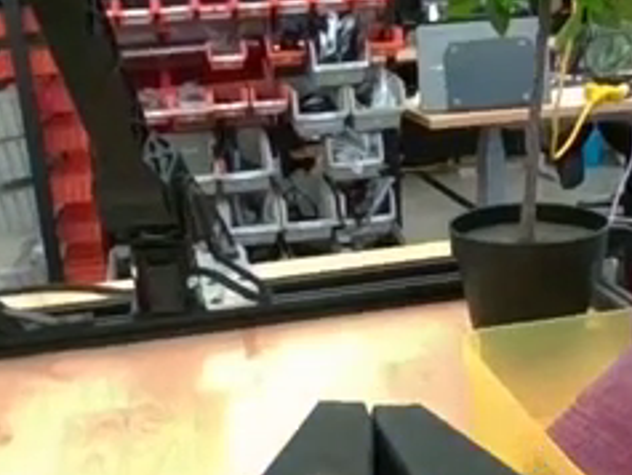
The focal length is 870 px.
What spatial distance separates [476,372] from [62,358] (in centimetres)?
37.8

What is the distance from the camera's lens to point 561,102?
7.979 feet

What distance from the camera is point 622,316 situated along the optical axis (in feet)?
1.846

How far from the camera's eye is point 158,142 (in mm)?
711

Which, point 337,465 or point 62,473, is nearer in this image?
point 337,465

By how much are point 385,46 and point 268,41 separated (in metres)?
0.338

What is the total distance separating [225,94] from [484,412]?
1.998 meters

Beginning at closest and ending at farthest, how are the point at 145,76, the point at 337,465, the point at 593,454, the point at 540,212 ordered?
the point at 337,465 → the point at 593,454 → the point at 540,212 → the point at 145,76

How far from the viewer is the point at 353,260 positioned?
0.899 metres

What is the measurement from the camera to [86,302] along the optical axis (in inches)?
31.80

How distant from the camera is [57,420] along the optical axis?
0.618 meters

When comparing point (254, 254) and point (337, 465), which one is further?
point (254, 254)

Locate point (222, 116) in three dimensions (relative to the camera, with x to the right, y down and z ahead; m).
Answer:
(-0.261, -0.332, 2.392)

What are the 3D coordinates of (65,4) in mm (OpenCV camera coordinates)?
(-171, -158, 587)

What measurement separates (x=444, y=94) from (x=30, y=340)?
1892mm

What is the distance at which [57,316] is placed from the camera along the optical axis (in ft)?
2.552

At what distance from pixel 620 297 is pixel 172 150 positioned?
1.279 ft

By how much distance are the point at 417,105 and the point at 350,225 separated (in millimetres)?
388

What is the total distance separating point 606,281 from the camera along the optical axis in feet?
2.417

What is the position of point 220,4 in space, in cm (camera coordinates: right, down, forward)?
(-25.7, -61.1, 229.3)

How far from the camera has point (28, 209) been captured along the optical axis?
2.861 metres

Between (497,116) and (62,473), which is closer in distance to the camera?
(62,473)

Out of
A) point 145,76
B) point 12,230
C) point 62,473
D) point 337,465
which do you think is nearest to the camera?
point 337,465
